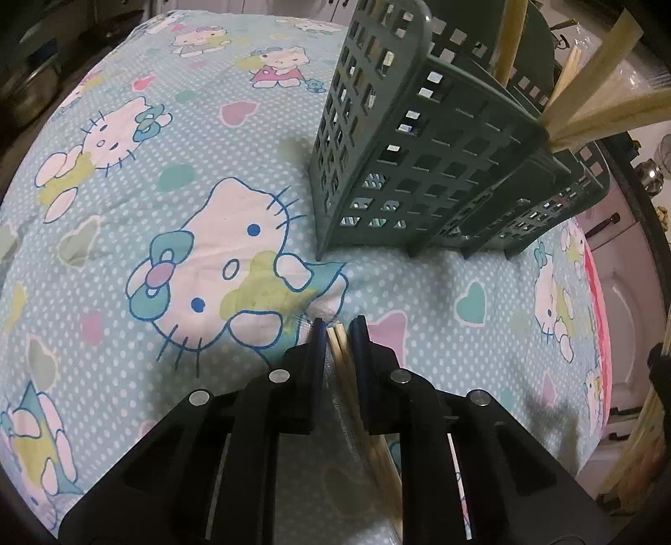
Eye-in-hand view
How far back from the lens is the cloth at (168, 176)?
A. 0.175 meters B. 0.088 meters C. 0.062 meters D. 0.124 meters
D.
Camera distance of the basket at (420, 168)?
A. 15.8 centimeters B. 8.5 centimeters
B.
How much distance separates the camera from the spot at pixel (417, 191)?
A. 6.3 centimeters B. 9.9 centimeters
B.
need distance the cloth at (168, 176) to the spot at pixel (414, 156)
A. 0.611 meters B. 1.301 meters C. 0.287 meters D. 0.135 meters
D.
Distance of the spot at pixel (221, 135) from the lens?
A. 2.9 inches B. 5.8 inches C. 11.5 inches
B.
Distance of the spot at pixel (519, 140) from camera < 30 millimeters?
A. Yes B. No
B.
